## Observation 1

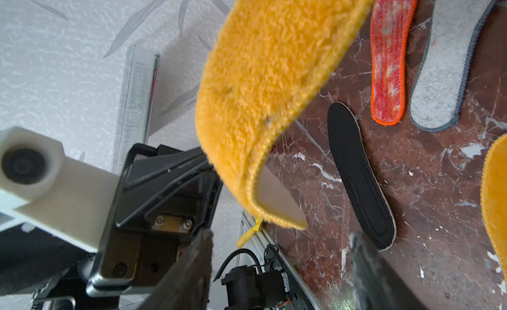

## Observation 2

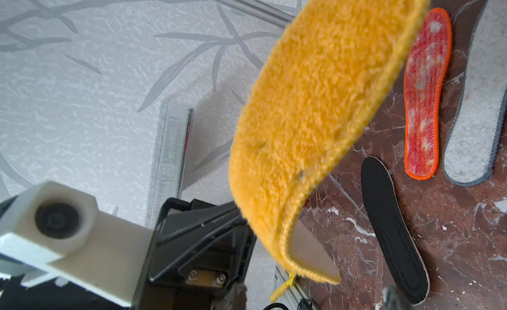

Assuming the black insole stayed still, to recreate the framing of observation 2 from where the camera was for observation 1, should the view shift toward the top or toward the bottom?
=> toward the top
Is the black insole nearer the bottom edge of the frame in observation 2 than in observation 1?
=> yes
